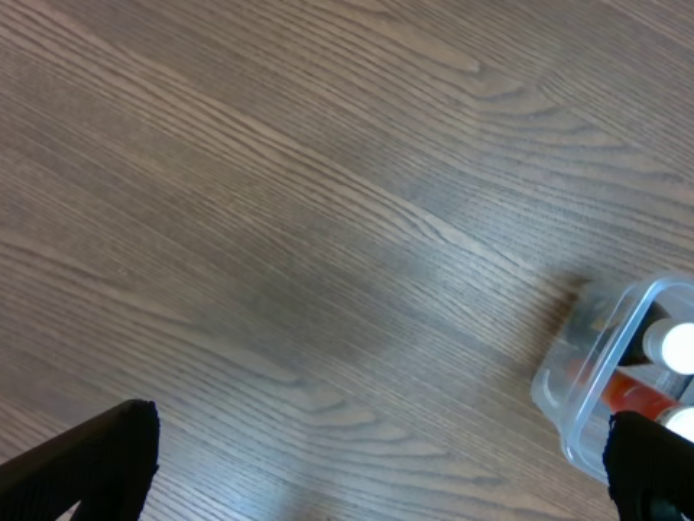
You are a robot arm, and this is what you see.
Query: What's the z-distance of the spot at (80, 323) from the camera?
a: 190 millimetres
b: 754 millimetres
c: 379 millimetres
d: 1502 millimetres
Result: c
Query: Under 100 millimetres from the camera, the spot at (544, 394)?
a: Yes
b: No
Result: b
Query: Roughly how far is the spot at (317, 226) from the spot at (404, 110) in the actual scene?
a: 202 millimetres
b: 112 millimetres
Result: b
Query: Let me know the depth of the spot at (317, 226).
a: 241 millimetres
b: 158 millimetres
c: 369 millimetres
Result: c
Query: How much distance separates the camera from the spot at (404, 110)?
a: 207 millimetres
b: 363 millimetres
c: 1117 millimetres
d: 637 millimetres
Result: b
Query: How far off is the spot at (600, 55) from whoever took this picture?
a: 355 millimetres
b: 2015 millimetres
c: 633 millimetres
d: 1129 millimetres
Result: a
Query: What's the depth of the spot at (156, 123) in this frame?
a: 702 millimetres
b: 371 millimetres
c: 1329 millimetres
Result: b
